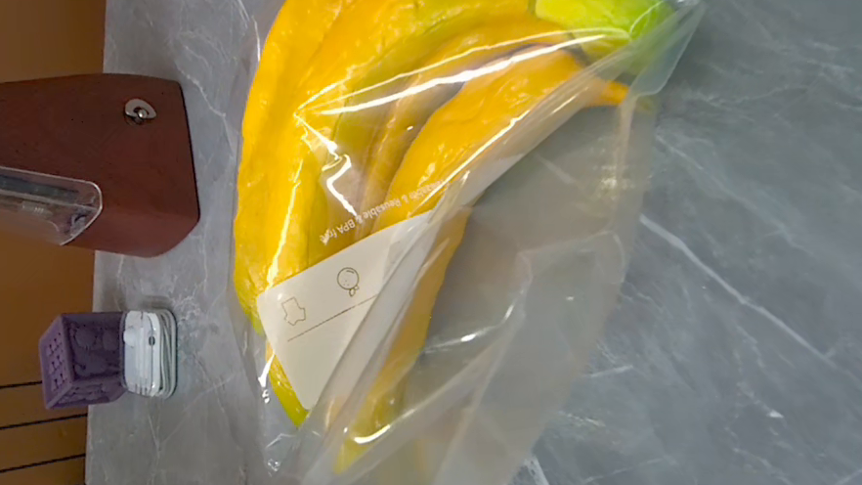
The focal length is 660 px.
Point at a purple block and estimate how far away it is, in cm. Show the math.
Position in the image: (79, 350)
Opposite edges: (80, 314), (85, 404)
Size in the image = sqrt((85 - 80)^2 + (404 - 314)^2) = 90 px
Actual size: about 6.7 cm
Distance from the camera = focal length * actual size / size in the image = 660 * 6.7 / 90 = 49.1 cm
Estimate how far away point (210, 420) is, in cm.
45.0
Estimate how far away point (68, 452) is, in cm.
63.2
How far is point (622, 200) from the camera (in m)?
0.237
